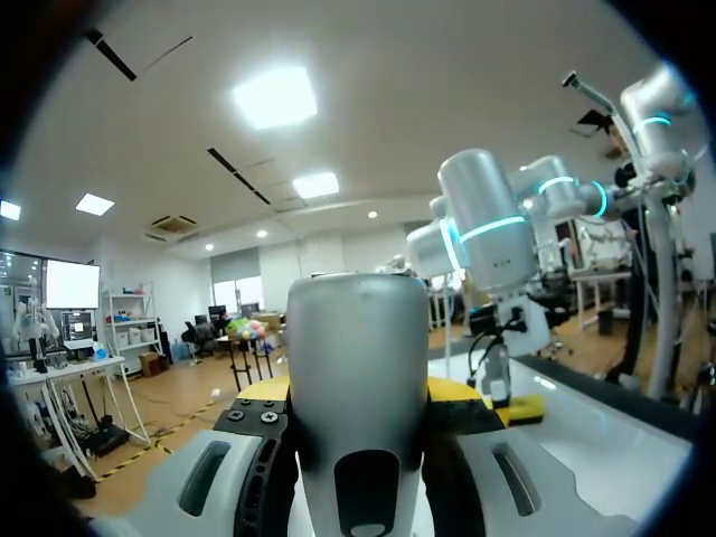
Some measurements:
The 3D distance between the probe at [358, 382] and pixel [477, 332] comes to 11 in.
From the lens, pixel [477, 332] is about 11 in away.
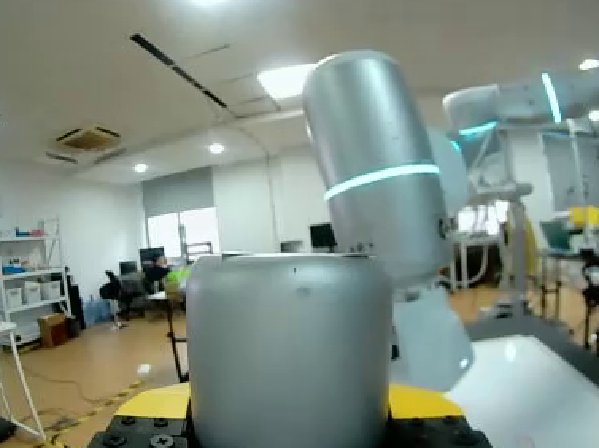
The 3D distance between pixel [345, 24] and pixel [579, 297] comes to 138 in.
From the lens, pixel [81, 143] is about 143 in away.
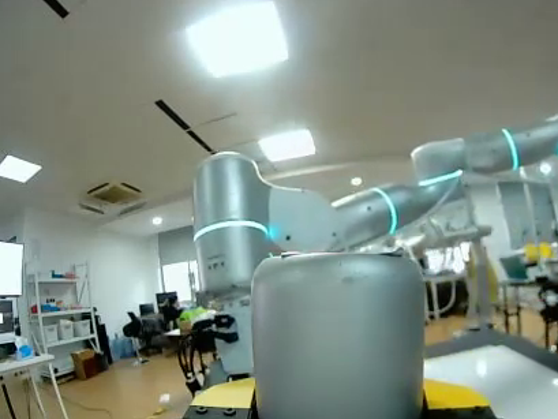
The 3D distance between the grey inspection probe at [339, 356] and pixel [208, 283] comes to 11 in.
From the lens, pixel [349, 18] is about 65 in away.
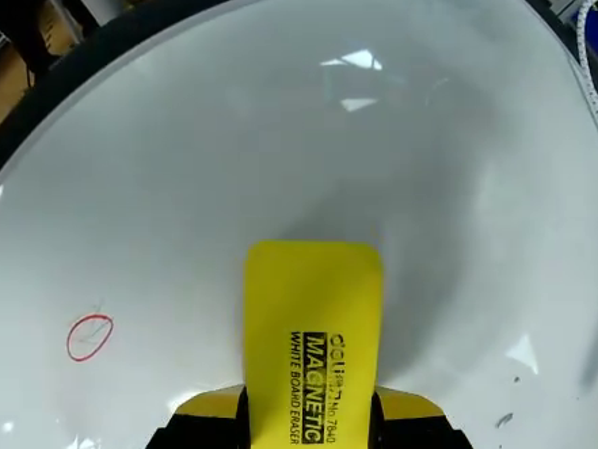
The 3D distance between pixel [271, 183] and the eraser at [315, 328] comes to 3 in.
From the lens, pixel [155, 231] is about 5 in away.
